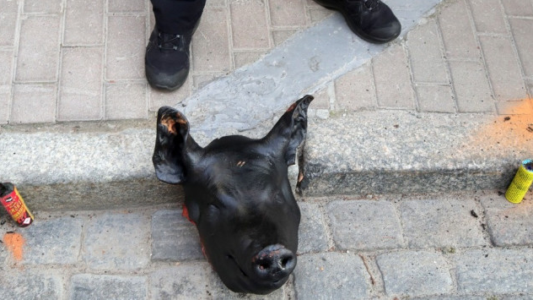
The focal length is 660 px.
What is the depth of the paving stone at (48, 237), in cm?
309.8
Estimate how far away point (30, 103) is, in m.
3.326
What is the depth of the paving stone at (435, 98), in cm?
352.0
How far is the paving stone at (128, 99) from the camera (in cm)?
338.5
